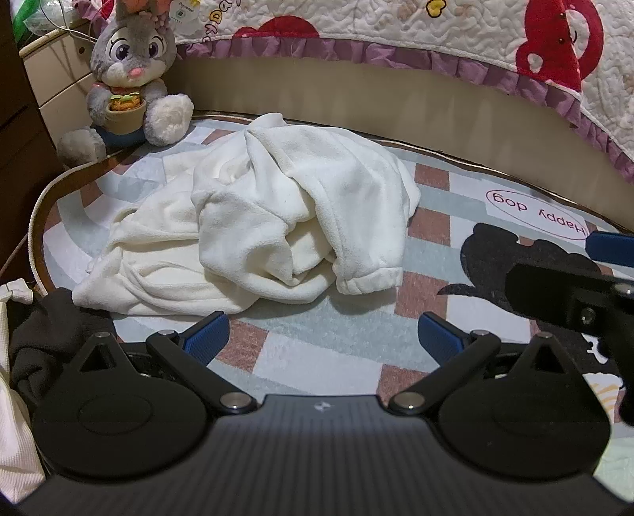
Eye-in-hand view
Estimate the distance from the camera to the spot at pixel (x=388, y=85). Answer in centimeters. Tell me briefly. The depth is 52.5 cm.
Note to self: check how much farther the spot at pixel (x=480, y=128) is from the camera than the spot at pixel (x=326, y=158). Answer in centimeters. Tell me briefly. 17.7 cm.
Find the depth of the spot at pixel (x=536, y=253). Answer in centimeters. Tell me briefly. The camera is 38.7 cm from the spot at pixel (x=536, y=253).
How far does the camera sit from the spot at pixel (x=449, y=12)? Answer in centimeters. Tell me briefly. 36.0 cm or so.
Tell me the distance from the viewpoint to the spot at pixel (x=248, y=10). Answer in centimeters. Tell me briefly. About 44.8 cm.
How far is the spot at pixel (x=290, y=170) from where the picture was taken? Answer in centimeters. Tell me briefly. Estimated at 33.6 cm.
